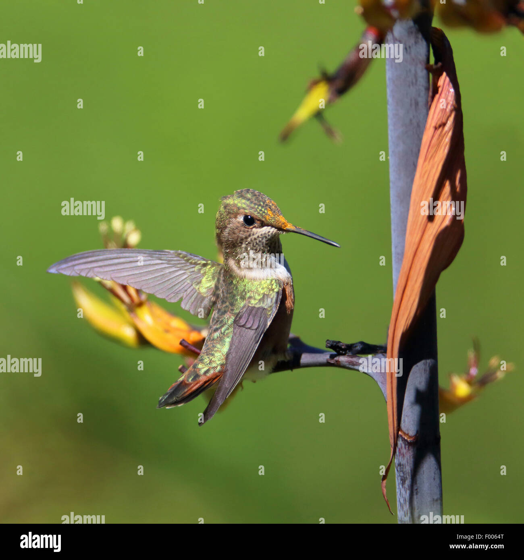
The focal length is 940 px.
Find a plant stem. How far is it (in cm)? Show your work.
Position in the image: (425, 335)
Opposite edges: (405, 21), (421, 515)
Span in the image = √((421 − 405)² + (515 − 21)²) = 494 px
True span ≈ 12.0 cm
Depth = focal length × true span / span in the image = 940 × 12.0 / 494 = 22.8 cm
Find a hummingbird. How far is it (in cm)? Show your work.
Position in the image: (219, 289)
Opposite edges: (60, 260), (289, 323)
Span in the image = √((289 − 60)² + (323 − 260)²) = 238 px
True span ≈ 7.9 cm
Depth = focal length × true span / span in the image = 940 × 7.9 / 238 = 31.2 cm
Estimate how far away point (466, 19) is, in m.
0.206
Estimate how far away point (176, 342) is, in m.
0.279
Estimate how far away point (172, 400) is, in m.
0.296
